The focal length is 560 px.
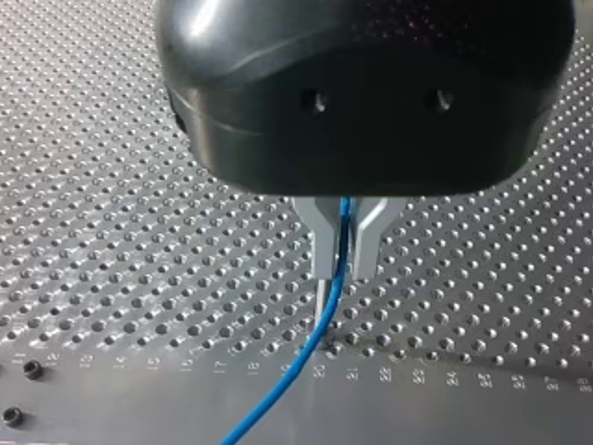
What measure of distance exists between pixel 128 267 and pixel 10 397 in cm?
11.0

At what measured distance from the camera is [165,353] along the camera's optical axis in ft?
1.124

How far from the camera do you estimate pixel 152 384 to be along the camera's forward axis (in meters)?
0.327

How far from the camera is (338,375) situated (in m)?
0.335

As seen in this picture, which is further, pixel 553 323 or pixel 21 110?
pixel 21 110

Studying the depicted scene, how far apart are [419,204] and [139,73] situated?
0.323 m

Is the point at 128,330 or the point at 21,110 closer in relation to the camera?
the point at 128,330

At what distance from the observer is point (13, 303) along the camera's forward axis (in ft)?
1.200

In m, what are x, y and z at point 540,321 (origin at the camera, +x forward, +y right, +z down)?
(0.370, 0.161, 0.065)

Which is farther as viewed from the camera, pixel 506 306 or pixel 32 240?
pixel 32 240

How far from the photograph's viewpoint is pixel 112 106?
0.537 meters

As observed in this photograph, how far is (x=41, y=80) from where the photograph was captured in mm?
566

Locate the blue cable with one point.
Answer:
(310,342)

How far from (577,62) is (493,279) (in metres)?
0.366

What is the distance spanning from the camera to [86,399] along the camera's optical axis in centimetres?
31.9

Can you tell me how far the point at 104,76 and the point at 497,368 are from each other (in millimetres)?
458

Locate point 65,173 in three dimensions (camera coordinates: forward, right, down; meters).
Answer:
(0.464, -0.188, -0.040)

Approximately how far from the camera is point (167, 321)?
36.0 cm
